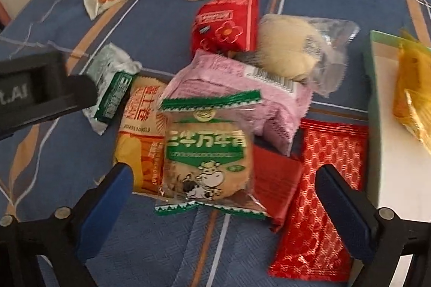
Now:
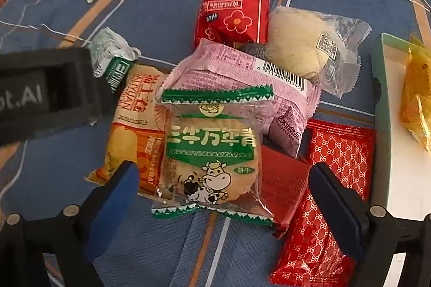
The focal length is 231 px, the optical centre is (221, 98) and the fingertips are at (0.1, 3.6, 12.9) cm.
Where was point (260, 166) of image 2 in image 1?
[252, 164]
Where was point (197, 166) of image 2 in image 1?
[194, 166]
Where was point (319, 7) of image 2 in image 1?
[310, 10]
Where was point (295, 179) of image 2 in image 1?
[287, 176]
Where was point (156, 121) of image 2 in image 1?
[157, 128]
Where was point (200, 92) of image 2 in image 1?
[195, 100]
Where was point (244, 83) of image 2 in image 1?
[236, 89]
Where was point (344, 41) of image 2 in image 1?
[332, 42]
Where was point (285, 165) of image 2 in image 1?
[277, 163]
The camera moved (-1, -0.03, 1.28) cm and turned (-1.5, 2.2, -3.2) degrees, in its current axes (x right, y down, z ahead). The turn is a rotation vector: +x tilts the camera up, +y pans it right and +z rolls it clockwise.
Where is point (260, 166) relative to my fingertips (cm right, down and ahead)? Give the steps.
In image 1: (252, 164)
Lens distortion: small
Without the rotation = (252, 164) rotated by (1.5, -2.2, 3.2) degrees = (239, 159)
Parallax in x = 239 - 260 = -21 px
Pixels from centre = 239 - 221 = 18 px
Depth = (focal length * move right - pixels from centre * move ahead) / parallax = (231 * (-1) - 18 * 1.28) / (-21) = (-231 - 23.04) / (-21) = -254.04 / (-21) = 12.1 cm
Right of the camera = (x - centre x) * depth / focal length = (260 - 221) * 12.1 / 231 = 2.0 cm
Down from the camera = (y - centre y) * depth / focal length = (166 - 98) * 12.1 / 231 = 3.6 cm
From the fingertips = (right, down, depth) - fingertips = (2.0, 3.6, 12.1) - (0.1, 3.6, 12.9) = (1.9, 0.0, -0.8) cm
Between the fingers? yes
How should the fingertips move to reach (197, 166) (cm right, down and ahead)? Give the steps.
In image 1: (194, 166)
Lens distortion: too large to triangulate
Depth ≈ 11.0 cm
Right of the camera ≈ -1.2 cm
Down from the camera ≈ 3.4 cm
From the fingertips = (right, down, depth) - fingertips = (-1.2, 3.4, 11.0) - (0.1, 3.6, 12.9) = (-1.3, -0.2, -1.9) cm
Between the fingers? yes
